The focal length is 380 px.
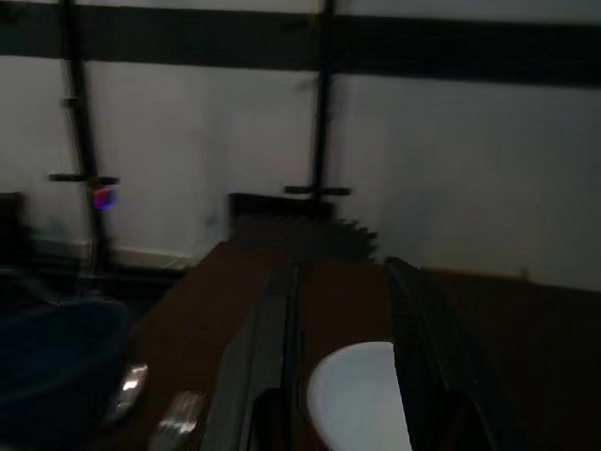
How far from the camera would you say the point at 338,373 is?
0.380 metres

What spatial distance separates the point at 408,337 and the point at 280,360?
0.100 ft

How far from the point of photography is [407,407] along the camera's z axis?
0.084 m

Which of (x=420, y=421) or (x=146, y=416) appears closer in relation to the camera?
(x=420, y=421)

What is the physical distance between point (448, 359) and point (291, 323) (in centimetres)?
2.9

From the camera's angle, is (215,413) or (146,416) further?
(146,416)

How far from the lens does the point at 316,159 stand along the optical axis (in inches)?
49.34

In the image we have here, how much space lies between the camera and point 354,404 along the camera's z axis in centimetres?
36.0

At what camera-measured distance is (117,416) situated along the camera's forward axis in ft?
1.145

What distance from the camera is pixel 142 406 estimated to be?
0.366 meters

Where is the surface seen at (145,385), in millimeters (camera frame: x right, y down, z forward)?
(-158, 165, 388)

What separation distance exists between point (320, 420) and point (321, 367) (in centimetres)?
5.5

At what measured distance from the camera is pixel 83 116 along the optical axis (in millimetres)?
1226

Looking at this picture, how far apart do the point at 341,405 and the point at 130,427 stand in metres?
0.191

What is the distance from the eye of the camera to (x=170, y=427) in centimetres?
34.6

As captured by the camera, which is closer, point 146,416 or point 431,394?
point 431,394

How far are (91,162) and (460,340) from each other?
4.720 feet

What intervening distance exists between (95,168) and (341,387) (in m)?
1.245

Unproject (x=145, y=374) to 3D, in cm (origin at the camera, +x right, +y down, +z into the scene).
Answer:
(-16.3, 15.8, 39.9)

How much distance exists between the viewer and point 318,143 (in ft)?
4.040

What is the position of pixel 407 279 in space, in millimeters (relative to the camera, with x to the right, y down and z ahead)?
(25, 14, 91)
